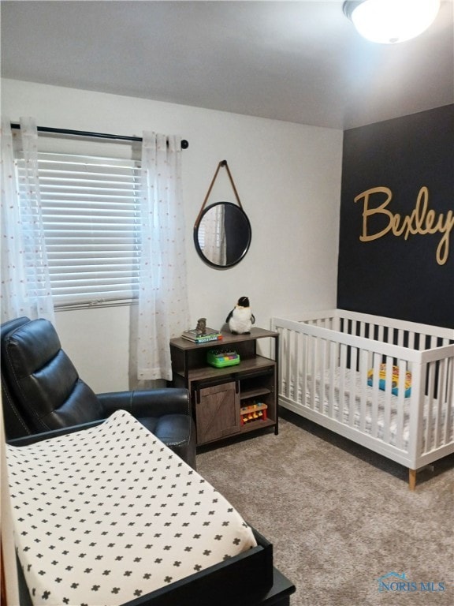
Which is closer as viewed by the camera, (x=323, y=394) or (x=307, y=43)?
(x=307, y=43)

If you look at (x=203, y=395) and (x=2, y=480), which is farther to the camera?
(x=203, y=395)

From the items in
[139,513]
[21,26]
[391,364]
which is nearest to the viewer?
[139,513]

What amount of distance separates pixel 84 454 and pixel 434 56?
7.97ft

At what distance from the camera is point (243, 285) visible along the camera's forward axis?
342 cm

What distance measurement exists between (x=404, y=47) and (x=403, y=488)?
7.70ft

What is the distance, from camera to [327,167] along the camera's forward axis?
12.2ft

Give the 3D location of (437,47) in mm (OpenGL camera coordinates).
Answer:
(1028, 1243, -2051)

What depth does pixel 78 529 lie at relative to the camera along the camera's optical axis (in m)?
0.90

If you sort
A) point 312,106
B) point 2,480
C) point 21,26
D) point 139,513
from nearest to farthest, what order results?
point 2,480 < point 139,513 < point 21,26 < point 312,106

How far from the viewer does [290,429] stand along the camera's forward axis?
10.7ft

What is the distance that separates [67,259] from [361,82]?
211 cm

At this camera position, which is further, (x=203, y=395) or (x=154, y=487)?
(x=203, y=395)

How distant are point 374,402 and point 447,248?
1.26m

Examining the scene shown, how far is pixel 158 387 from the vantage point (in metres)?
3.12

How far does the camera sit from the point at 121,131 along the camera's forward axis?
2785 millimetres

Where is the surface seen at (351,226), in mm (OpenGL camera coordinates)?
(1112, 681, -3768)

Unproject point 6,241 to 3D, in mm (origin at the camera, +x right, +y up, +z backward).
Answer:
(-1228, 340, -2344)

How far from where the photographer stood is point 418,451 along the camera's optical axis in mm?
2404

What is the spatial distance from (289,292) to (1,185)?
2.32 metres

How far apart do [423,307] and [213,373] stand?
169 cm

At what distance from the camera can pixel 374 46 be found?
6.66 feet

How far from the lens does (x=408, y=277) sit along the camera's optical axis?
10.8ft
